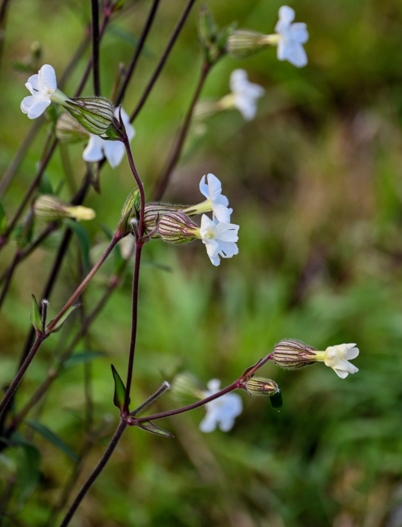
[request] Tell me how far into the scene the narrow lance-shaped leaf near (52, 438) sits, measured from the camera.
A: 32 centimeters
B: 19 centimeters
[reply] A
[request] How far from the camera would you say the green leaf near (81, 241) is?
A: 33 centimeters
B: 12 centimeters
C: 7 centimeters
D: 20 centimeters
[reply] A
[request] Find the distance between the white bloom against green near (291, 38) and the camera.
A: 36 centimeters
B: 24 centimeters
[reply] A
[request] What's the front-to-back distance from the point at (131, 221) to the point at (239, 100), relative to the camera?
A: 16 centimeters
B: 23 centimeters
C: 32 centimeters
D: 11 centimeters
[reply] A
[request] What's the camera's distance to the flower bud near (60, 209)?
A: 33 centimeters
B: 19 centimeters
[reply] A
